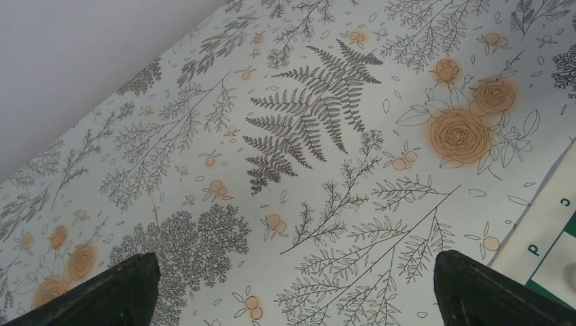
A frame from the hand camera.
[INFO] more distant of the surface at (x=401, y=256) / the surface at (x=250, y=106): the surface at (x=250, y=106)
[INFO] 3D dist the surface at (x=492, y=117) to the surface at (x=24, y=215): 430mm
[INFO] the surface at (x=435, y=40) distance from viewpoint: 244mm
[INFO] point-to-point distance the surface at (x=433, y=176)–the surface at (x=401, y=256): 62mm
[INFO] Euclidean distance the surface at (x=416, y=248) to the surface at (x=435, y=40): 171mm
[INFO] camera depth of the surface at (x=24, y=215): 291mm
